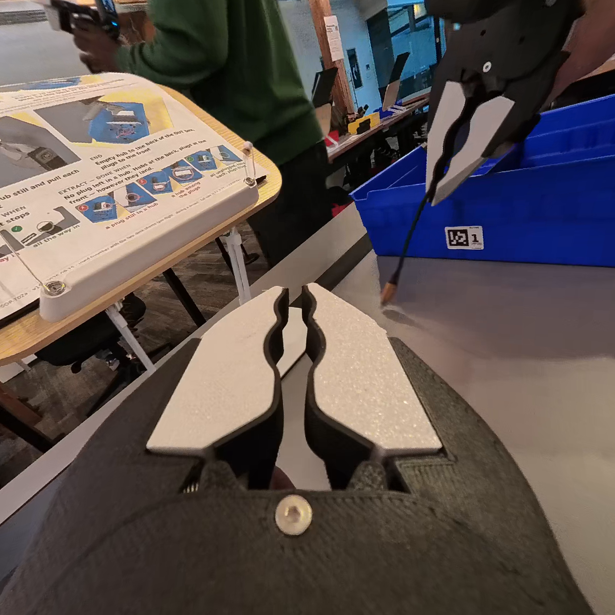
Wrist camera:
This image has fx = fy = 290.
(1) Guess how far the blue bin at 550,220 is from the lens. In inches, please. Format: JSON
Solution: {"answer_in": 11.3}
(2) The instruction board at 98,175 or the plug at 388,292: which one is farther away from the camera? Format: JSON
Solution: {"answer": "plug"}
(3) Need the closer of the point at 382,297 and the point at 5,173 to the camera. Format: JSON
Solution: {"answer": "point at 5,173"}
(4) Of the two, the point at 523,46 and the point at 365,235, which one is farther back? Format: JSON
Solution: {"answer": "point at 365,235"}
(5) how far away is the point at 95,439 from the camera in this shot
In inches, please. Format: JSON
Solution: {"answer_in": 2.4}
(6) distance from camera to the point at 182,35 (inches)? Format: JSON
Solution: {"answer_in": 22.7}
